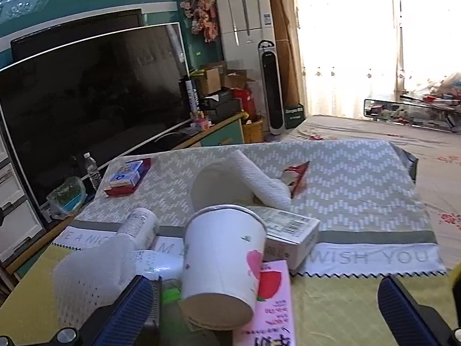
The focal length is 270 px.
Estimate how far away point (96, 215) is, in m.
0.477
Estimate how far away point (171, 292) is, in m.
0.226
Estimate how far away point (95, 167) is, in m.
1.365
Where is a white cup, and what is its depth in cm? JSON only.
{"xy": [224, 237], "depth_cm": 22.5}
